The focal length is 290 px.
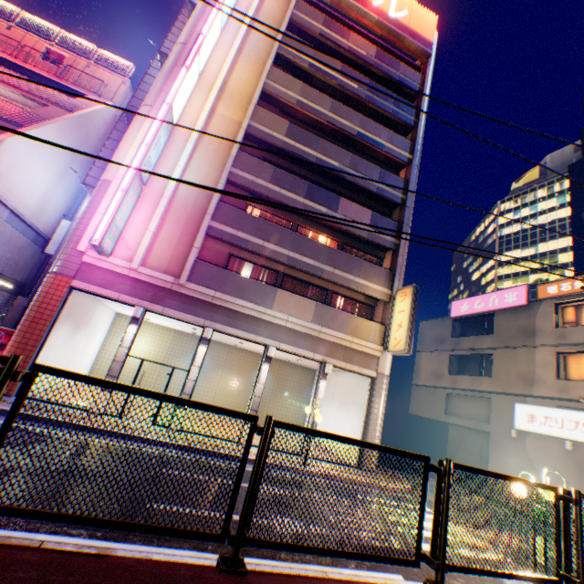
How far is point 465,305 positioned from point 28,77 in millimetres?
34384

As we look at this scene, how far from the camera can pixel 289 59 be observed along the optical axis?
1797 centimetres

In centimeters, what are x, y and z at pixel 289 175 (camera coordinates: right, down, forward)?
(-12, -619, 1554)

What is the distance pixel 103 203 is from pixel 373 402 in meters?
15.1

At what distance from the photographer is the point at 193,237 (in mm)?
13336

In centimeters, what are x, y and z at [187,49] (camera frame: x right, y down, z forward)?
(-540, -1252, 1509)

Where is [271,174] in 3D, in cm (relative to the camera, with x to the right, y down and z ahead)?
(-107, -610, 1519)

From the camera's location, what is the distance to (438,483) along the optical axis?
3.69 meters

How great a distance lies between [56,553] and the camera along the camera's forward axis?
225cm

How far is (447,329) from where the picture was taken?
24.7 meters

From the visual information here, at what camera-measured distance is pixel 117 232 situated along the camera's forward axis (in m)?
11.6

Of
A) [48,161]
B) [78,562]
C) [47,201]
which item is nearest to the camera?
[78,562]

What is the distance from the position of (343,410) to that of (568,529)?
12.7 metres

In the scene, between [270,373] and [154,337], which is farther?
[270,373]

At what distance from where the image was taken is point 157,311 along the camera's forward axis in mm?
12359

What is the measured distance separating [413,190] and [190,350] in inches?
700

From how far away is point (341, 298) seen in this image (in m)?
16.8

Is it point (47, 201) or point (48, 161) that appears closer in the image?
point (48, 161)

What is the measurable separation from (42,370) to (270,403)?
1874 centimetres

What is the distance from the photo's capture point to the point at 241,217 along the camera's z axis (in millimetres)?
14109

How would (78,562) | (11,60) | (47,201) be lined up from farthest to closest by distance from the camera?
1. (11,60)
2. (47,201)
3. (78,562)

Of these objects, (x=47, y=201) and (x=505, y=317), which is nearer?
(x=47, y=201)

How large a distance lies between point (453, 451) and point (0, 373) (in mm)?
31158
